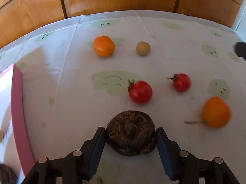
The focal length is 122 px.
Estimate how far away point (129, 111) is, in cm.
11.9
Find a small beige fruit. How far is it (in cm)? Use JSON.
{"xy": [143, 48], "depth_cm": 18.9}
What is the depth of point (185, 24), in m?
0.295
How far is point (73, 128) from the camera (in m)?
0.129
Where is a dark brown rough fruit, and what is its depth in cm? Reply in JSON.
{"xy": [131, 138], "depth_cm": 10.2}
